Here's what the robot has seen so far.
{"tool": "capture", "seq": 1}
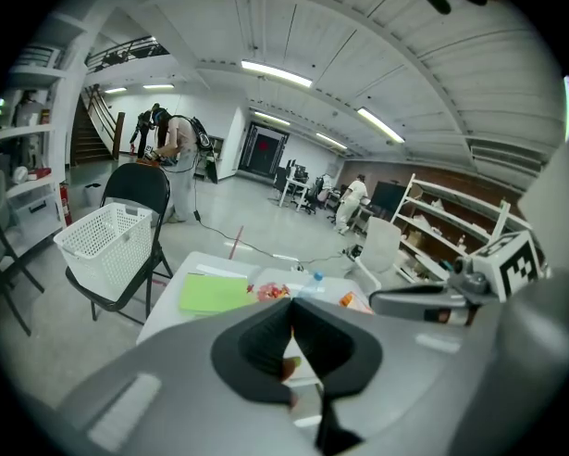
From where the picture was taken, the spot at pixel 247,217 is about 231 cm away.
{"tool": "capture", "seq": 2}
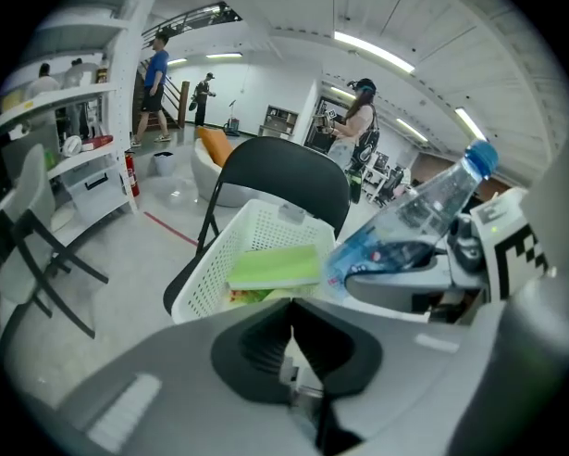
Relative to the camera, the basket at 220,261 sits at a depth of 28 cm.
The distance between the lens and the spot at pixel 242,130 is 356 cm.
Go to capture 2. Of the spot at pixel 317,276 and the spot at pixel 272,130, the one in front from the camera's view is the spot at pixel 317,276.
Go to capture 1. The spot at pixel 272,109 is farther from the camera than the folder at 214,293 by 333 cm.
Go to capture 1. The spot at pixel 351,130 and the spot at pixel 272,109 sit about 260 cm from each other.
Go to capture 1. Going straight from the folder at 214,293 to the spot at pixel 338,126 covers 504 cm.
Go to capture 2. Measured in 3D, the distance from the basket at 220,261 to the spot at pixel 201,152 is 123 cm.
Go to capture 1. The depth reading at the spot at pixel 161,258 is 55 cm.
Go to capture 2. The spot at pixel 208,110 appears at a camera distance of 332 cm.
